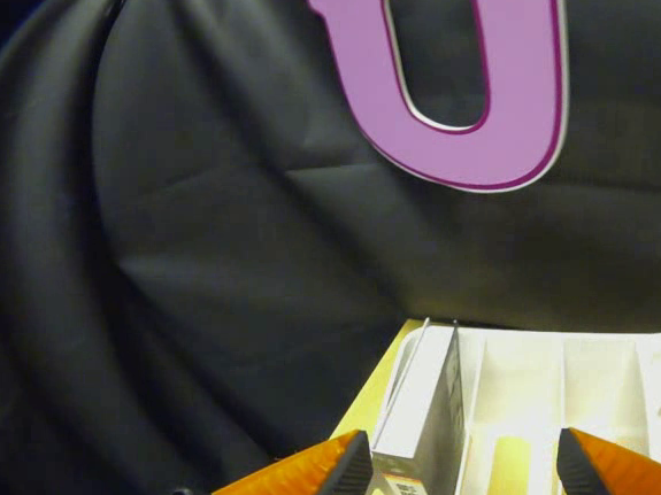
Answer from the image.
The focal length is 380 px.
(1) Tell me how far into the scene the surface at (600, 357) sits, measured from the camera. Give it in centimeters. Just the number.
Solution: 32.2
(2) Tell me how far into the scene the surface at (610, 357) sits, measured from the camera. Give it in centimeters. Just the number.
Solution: 31.5
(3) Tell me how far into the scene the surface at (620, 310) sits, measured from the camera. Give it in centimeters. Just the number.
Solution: 37.2
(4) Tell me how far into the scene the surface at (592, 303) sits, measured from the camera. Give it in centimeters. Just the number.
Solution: 39.0
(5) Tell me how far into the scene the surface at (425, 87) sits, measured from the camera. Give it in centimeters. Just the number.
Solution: 35.8
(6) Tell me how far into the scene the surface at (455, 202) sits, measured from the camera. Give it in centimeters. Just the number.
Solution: 41.7
